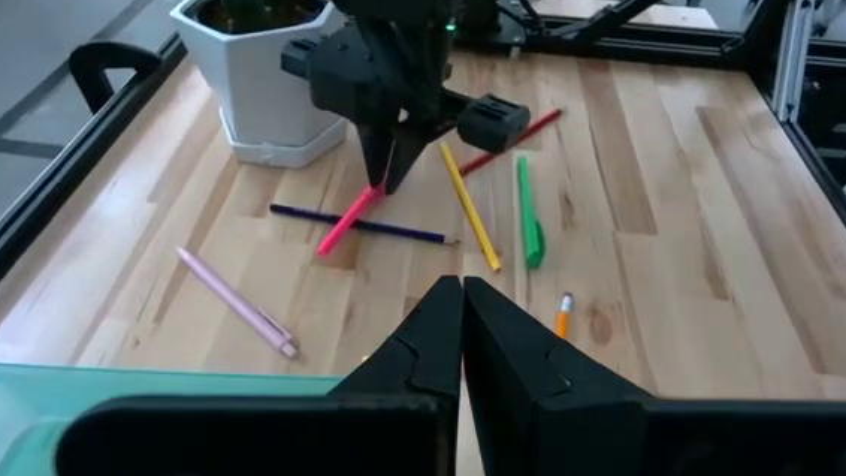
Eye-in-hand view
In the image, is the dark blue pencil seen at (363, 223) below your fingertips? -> no
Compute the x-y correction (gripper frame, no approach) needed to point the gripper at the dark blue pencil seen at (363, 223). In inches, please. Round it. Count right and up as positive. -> -3, -4
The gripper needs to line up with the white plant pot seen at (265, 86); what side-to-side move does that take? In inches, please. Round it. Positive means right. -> -6
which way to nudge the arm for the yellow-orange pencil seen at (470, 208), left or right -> right
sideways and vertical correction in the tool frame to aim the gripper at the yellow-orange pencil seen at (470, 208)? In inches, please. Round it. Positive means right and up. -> 1, -4
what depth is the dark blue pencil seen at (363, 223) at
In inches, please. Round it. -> 17
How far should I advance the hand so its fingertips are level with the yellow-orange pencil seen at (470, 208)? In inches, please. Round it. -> 13
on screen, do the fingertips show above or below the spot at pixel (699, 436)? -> above
